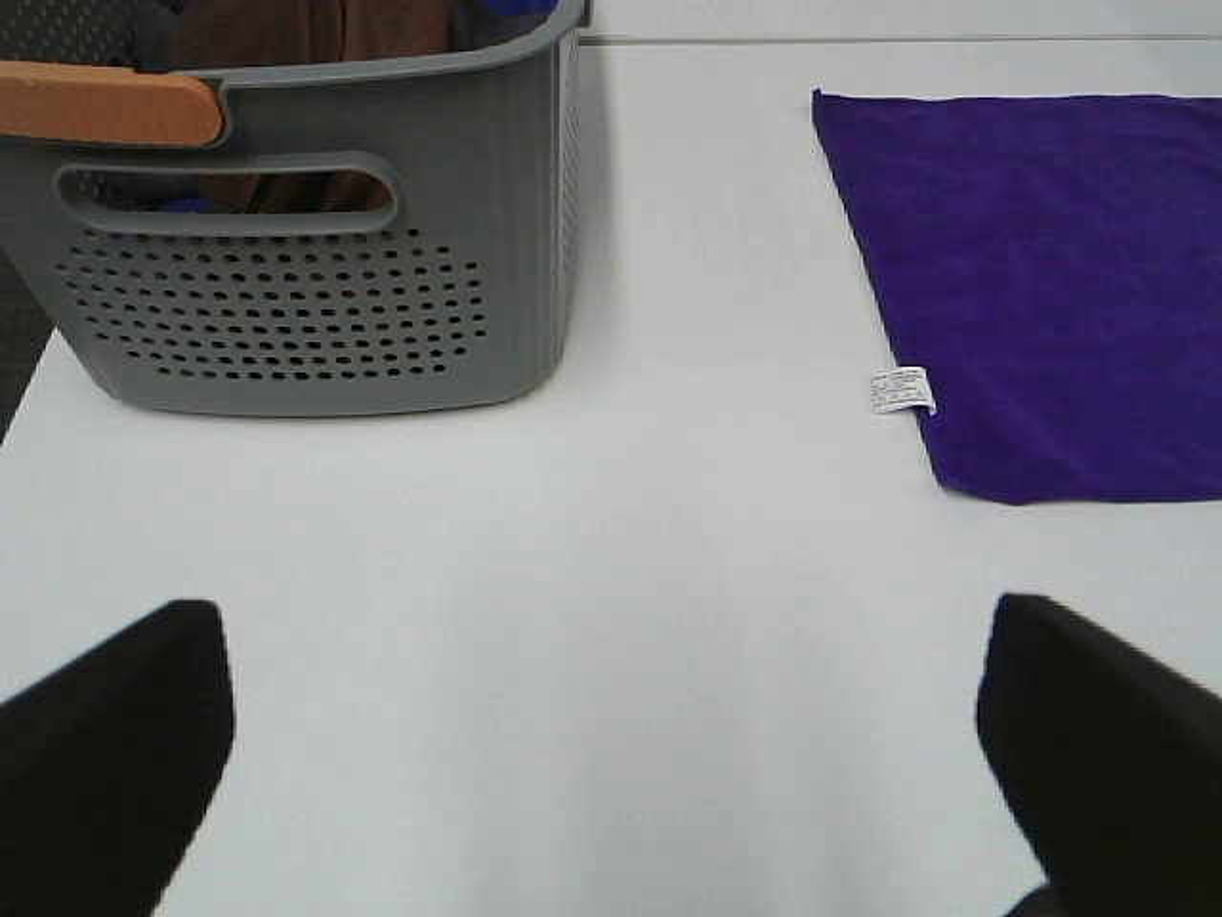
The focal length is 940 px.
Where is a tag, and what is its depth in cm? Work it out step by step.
Pixel: (900, 392)
Opposite edges: (871, 390), (930, 390)
Span in the image = 930 - 871 = 59 px
Physical span ≈ 2.8 cm
Distance from the camera = focal length * physical span / span in the image = 940 * 2.8 / 59 = 44.6 cm
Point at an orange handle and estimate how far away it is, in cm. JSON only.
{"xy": [105, 100], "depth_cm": 29.8}
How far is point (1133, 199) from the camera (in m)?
0.567
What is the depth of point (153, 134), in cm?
30.7
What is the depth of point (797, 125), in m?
0.617
